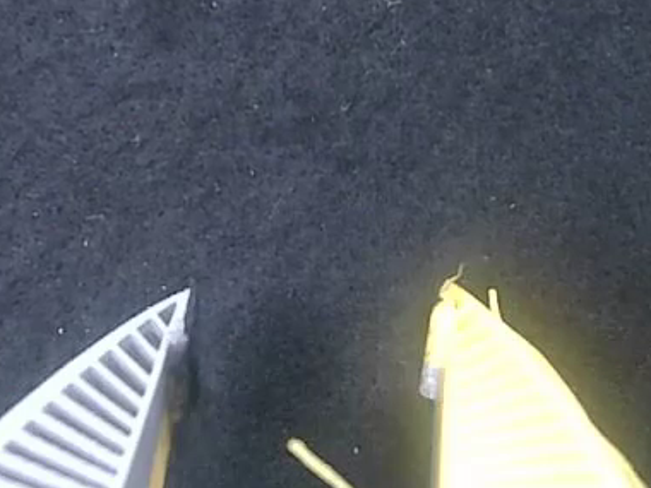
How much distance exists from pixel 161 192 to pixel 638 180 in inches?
3.98

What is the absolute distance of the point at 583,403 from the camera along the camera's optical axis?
0.531 ft

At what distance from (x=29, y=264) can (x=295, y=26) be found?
7.3 centimetres

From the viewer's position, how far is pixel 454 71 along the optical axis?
168mm

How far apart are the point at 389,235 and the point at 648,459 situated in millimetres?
68

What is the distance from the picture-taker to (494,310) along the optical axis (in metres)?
0.161

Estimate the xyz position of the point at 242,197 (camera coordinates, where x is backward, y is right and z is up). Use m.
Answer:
(-0.156, -0.017, 0.009)

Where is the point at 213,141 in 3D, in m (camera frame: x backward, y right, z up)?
(-0.157, -0.023, 0.021)

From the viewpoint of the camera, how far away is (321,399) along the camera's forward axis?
6.01 inches

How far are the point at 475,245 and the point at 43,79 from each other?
0.094m

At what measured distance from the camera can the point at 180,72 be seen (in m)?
0.158

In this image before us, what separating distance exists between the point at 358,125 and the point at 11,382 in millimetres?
85

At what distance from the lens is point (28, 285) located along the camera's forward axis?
5.80 inches

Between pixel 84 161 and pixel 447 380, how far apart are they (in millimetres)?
84

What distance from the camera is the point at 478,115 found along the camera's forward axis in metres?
0.167

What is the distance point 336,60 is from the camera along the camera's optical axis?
16.4 cm

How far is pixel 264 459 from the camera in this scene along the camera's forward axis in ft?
0.490

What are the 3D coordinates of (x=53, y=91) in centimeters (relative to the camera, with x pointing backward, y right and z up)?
(-15.4, -5.5, 3.1)
